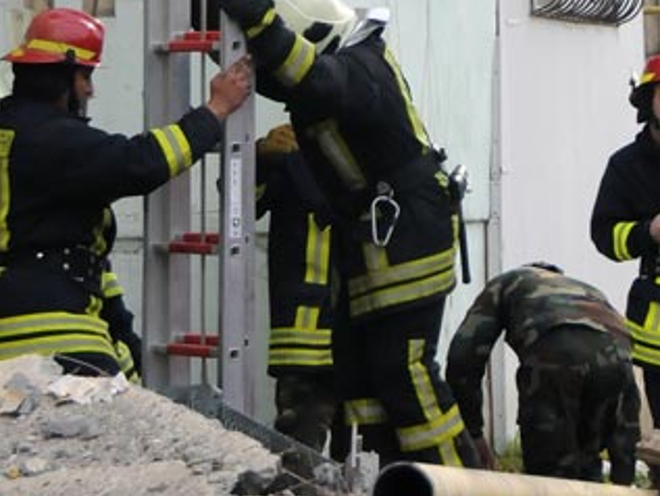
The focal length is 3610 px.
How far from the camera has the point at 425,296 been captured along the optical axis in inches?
470

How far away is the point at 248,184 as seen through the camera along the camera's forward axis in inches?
465

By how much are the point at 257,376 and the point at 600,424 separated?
2.19 meters

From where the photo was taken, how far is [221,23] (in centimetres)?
1148

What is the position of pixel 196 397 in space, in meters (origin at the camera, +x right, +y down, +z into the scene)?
(-0.40, 0.45, 10.94)

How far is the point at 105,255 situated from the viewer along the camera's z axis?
11462 mm

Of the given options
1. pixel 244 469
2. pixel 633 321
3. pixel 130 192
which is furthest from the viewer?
pixel 633 321

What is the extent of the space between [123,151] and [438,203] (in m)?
1.55

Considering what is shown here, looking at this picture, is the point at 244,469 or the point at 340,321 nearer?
the point at 244,469

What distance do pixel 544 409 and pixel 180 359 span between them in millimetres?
1424

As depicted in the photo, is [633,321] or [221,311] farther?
[633,321]

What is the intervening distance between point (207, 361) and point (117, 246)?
1.78 meters

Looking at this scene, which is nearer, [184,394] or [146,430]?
[146,430]

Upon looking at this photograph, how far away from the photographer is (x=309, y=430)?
12.3 m

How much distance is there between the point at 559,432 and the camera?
448 inches

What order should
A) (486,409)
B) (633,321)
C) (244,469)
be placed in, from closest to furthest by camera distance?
(244,469)
(633,321)
(486,409)

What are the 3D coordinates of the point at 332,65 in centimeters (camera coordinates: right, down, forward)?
(1, -58, 1142)

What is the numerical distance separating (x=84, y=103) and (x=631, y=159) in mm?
3264

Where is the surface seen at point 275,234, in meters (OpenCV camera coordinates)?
(-0.19, -0.05, 12.61)

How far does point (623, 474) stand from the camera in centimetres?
1182

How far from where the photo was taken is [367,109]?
11.6 metres

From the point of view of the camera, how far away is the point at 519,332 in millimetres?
11438

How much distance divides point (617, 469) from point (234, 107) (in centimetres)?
174
